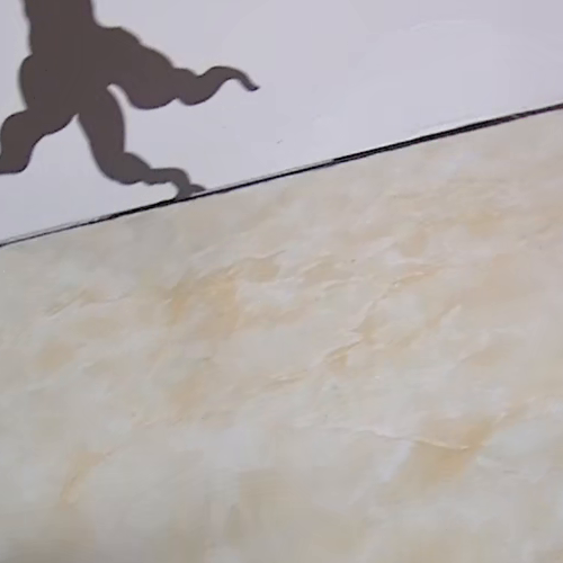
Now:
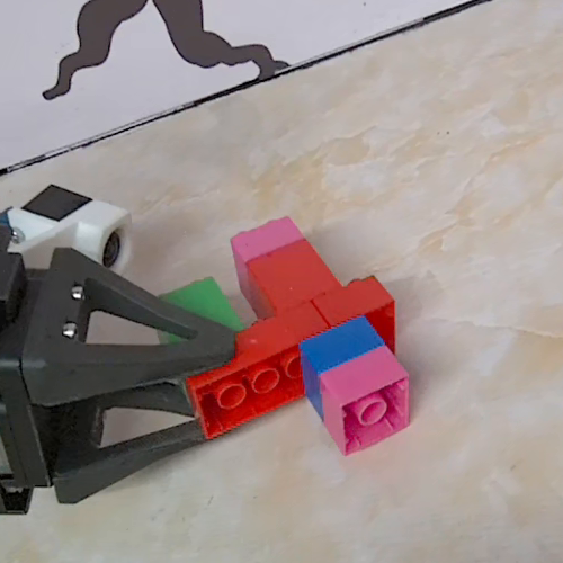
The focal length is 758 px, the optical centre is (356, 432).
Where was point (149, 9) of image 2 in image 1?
[73, 127]
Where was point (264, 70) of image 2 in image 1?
[181, 191]
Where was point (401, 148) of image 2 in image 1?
[309, 271]
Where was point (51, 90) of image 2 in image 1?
out of view
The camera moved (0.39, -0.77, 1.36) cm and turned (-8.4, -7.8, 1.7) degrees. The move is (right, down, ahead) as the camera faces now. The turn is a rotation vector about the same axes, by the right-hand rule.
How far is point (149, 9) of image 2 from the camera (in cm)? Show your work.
Same point in image 1: (73, 127)
Lens distortion: small, but non-square pixels can throw off triangulation
Estimated depth ≈ 54.5 cm
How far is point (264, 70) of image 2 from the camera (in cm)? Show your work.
Same point in image 1: (181, 191)
Lens distortion: small, but non-square pixels can throw off triangulation
Estimated depth ≈ 57.1 cm
